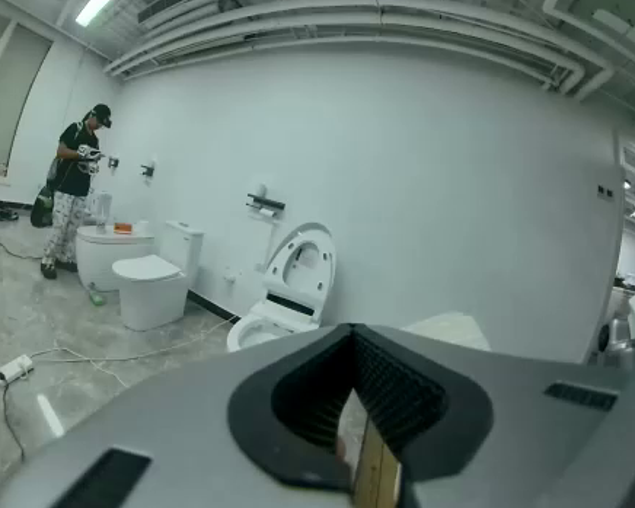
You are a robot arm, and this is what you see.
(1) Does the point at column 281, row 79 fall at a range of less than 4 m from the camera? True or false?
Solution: true
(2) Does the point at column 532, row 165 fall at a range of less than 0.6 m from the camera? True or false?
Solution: false
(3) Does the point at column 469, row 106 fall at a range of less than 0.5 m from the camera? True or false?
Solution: false
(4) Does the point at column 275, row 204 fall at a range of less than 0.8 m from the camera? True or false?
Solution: false
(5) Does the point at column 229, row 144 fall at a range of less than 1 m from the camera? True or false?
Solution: false
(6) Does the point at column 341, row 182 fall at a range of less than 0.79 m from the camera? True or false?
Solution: false
